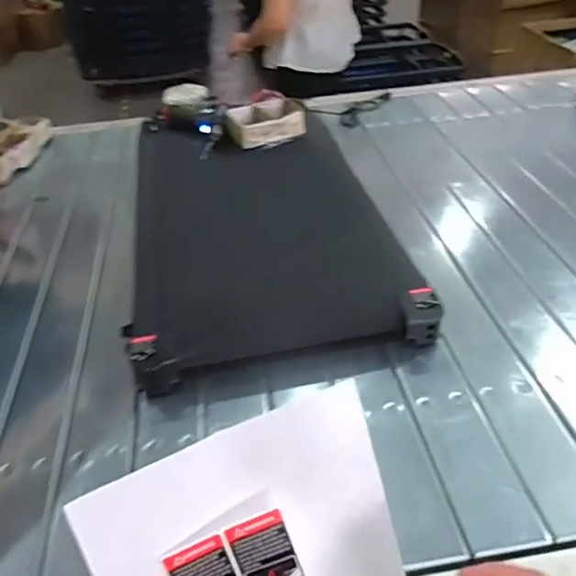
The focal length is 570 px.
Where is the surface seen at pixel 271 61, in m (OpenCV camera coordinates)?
(-0.065, -0.910, 2.278)

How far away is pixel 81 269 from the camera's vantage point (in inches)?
47.44

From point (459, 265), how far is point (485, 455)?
0.510 meters

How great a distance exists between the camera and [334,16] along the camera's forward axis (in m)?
2.209

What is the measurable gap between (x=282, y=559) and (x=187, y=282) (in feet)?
2.222

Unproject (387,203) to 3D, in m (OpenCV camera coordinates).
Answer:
(0.250, -0.213, 1.422)

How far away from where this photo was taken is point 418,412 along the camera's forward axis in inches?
32.61

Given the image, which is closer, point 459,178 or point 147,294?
point 147,294

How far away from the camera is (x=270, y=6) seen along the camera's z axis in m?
2.174

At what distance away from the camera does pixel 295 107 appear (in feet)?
5.065

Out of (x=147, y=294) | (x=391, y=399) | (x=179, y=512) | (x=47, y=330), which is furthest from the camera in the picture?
(x=47, y=330)

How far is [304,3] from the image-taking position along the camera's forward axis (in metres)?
2.113

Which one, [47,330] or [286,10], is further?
[286,10]

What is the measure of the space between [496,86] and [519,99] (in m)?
0.133

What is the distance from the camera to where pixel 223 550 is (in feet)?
1.080

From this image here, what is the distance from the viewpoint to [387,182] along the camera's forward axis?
1.506 m

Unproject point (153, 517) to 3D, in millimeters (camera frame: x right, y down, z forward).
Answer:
(-75, 128, 315)

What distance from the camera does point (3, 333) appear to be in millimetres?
1043

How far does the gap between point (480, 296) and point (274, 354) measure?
449mm

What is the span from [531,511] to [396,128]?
1.325 m

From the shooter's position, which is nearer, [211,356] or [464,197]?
[211,356]

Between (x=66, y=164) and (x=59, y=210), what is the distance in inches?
12.56

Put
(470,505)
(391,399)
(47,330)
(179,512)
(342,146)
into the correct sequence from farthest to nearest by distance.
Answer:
1. (342,146)
2. (47,330)
3. (391,399)
4. (470,505)
5. (179,512)
